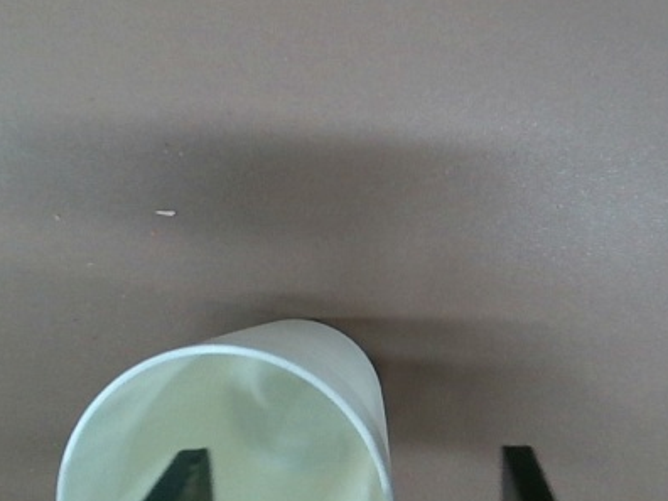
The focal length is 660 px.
the cup at (243, 484) distance from viewpoint	211 mm
depth of point (58, 118)	232 mm
line length the cup at (243, 484) to point (404, 172)	112 mm
point (134, 64) depth estimate	226 mm
point (196, 473) camera depth	149 mm
distance from camera to point (592, 326)	208 mm
camera depth of point (404, 172)	214 mm
depth at point (154, 2)	223 mm
